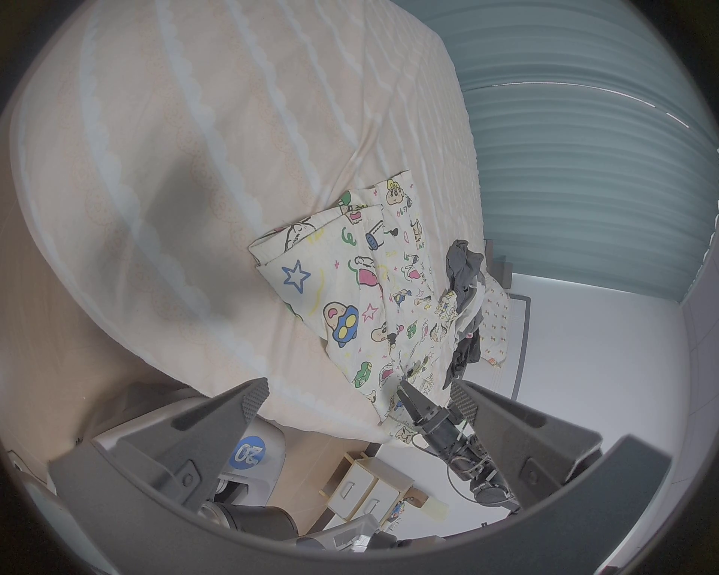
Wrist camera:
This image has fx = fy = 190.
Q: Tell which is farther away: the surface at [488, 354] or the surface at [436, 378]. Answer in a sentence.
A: The surface at [488, 354] is further.
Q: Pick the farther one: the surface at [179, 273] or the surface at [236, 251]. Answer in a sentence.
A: It would be the surface at [236, 251].
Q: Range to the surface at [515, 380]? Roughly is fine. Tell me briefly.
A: 108 centimeters or so.
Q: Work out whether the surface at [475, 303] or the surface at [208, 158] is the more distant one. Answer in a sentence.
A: The surface at [475, 303] is more distant.
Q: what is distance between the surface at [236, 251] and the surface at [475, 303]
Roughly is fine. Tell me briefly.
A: Roughly 79 centimeters in a straight line.
